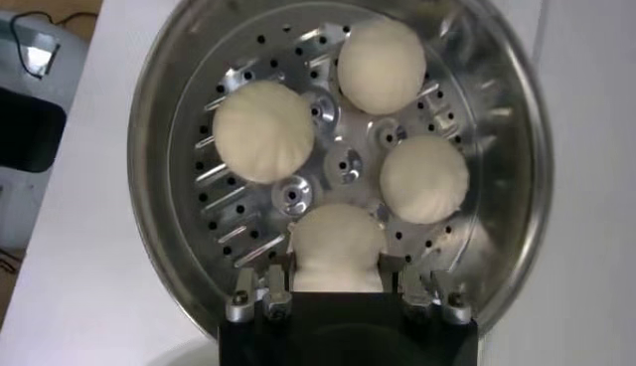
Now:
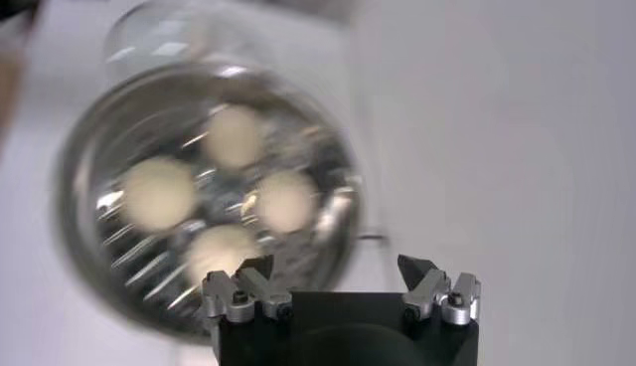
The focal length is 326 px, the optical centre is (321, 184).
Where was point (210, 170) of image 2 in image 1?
[334, 109]
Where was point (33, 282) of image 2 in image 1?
[121, 178]
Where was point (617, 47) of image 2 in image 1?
out of view
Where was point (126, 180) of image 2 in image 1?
[228, 102]
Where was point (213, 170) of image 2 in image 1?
[337, 110]
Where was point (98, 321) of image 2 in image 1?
hidden
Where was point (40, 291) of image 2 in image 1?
[127, 190]
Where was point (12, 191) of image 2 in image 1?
[109, 69]
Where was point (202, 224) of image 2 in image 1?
[309, 182]
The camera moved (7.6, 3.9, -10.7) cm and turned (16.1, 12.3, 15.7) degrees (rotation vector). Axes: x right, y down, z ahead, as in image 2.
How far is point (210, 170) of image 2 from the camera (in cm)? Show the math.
Same point in image 1: (334, 109)
Lens distortion: small
Without the rotation = (334, 109) rotated by (-16.1, -12.3, -15.7) degrees = (256, 210)
Disparity in x = 256 - 210 = 46 px
Pixels from centre = 256 - 321 = -65 px
Depth = (focal length * move right - pixels from centre * move ahead) / disparity = (326 * 7.6 - (-65) * (-10.7)) / 46 = (2477.6 - 695.5) / 46 = 1782.1 / 46 = 38.7 cm
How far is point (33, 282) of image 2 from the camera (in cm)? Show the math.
Same point in image 1: (121, 178)
Lens distortion: small
Without the rotation = (121, 178) rotated by (-16.1, -12.3, -15.7) degrees = (12, 360)
Disparity in y = 360 - 282 = 78 px
Pixels from centre = 360 - 184 = 176 px
Depth = (focal length * move down - pixels from centre * move ahead) / disparity = (326 * 3.9 - 176 * (-10.7)) / 78 = (1271.4 - (-1883.2)) / 78 = 3154.6 / 78 = 40.4 cm
